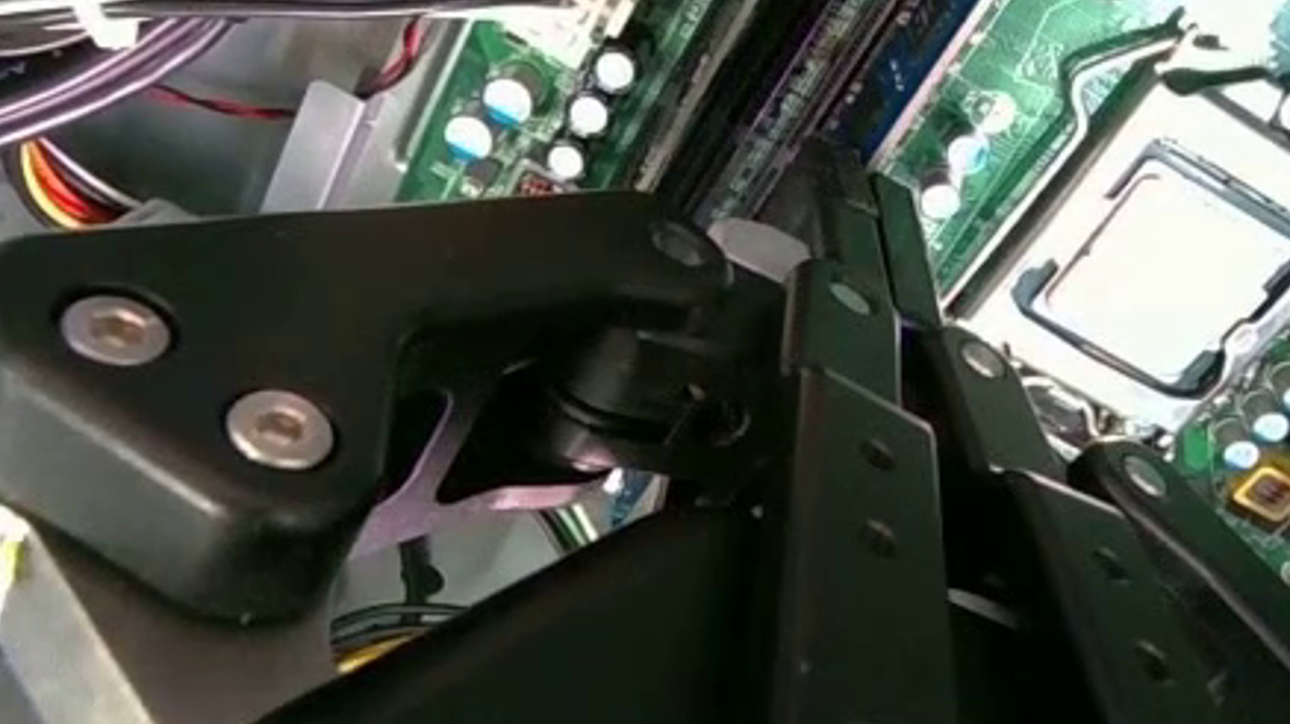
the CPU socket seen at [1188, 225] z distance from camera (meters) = 0.19
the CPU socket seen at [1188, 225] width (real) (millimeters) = 56
